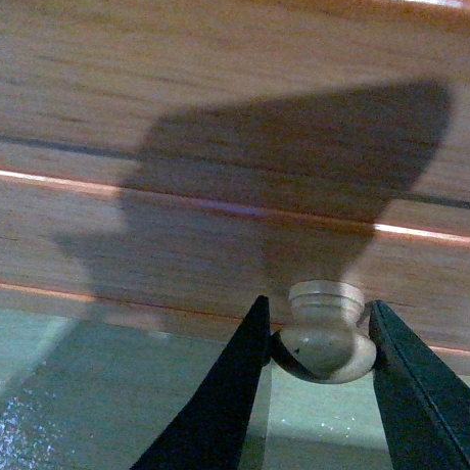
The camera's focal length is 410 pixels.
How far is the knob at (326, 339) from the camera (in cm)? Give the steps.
Real size: about 2.3 cm
Endpoints: (314, 280), (336, 384)
Size in the image = sqrt((336 - 314)^2 + (384 - 280)^2) = 106 px
Depth = focal length * real size / size in the image = 410 * 2.3 / 106 = 8.9 cm
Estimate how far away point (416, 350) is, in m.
0.078
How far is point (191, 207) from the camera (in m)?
0.073
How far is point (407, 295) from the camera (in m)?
0.095
